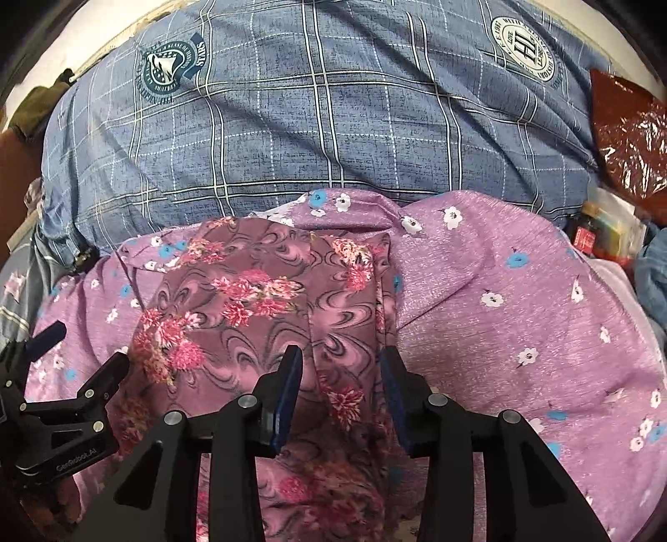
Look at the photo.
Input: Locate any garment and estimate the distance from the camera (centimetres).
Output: 259,300, 17.6 cm
